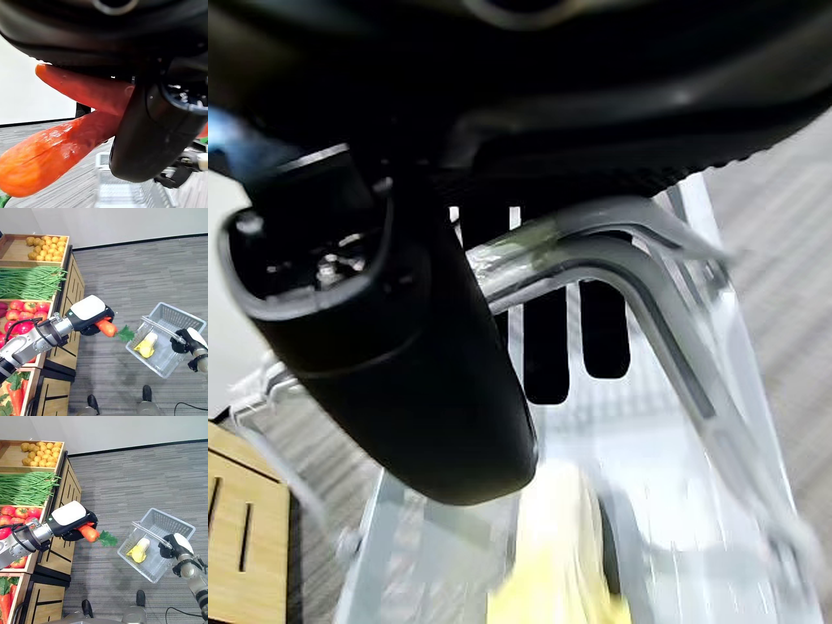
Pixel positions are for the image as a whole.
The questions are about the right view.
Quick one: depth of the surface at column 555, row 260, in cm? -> 8.7
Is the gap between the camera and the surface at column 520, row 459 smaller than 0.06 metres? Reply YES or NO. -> NO
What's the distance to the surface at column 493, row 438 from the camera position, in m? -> 0.076
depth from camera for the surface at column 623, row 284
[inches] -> 3.5
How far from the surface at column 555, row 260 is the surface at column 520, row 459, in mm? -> 44
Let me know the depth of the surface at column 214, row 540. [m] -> 0.823
